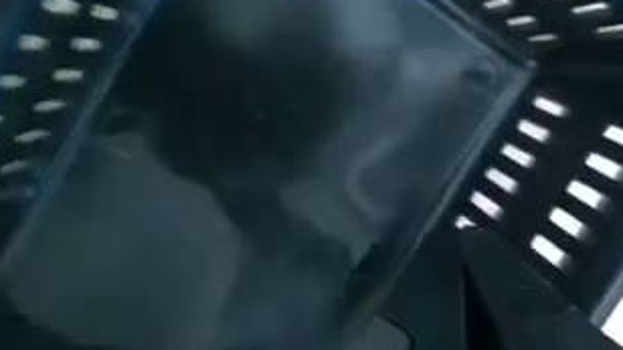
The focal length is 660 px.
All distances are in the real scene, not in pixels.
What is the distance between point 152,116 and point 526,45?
0.110m

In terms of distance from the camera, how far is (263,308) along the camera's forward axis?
20.2cm

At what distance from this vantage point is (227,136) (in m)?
0.187

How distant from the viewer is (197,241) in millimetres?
193

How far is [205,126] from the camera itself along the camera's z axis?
0.606ft

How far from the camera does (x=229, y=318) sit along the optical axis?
0.200m

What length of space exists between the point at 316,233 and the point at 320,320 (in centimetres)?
2.9

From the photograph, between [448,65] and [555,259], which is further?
[448,65]

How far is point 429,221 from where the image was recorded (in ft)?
0.671

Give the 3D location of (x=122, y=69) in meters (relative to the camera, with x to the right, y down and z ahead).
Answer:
(-0.050, -0.028, 0.177)

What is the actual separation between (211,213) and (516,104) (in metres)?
0.099

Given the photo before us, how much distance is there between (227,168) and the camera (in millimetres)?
189

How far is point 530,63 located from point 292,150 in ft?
0.256

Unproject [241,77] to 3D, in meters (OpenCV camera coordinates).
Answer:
(-0.019, -0.027, 0.182)

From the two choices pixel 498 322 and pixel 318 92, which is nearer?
pixel 498 322

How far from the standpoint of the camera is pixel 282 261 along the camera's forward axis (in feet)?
0.653

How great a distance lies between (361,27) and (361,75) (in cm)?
1.4

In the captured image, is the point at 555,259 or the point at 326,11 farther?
the point at 326,11

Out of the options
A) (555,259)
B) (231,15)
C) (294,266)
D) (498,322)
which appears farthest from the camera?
(294,266)

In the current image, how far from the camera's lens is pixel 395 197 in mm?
200

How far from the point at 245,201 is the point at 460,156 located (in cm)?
6.7

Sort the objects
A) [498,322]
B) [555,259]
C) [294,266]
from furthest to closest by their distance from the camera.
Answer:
1. [294,266]
2. [555,259]
3. [498,322]

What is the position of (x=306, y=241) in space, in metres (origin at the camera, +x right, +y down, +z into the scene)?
(-0.001, 0.020, 0.199)
